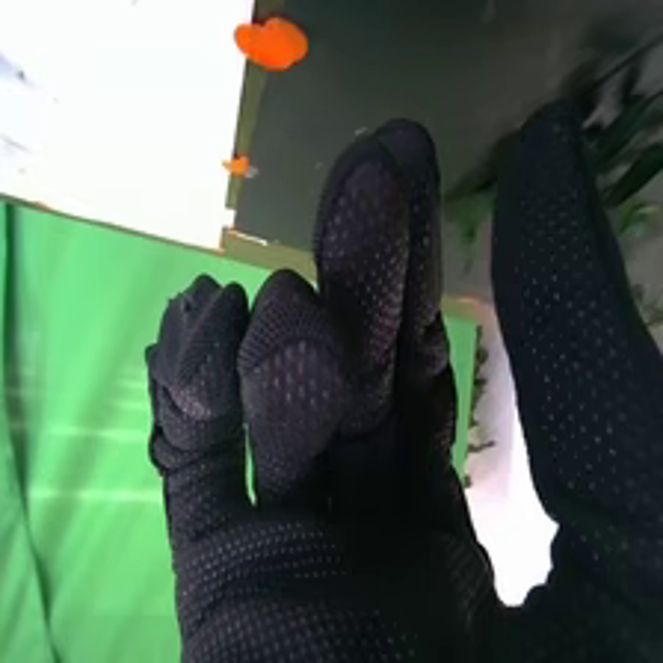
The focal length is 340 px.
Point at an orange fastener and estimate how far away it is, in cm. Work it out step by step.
Pixel: (273, 42)
Endpoints: (238, 44), (306, 44)
Apparent span = 306 − 238 = 68 px
True span ≈ 2.1 cm
Depth = focal length × true span ÷ apparent span = 340 × 2.1 ÷ 68 = 10.5 cm
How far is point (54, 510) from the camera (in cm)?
98.2
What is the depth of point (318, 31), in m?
0.10
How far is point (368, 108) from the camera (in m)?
0.12
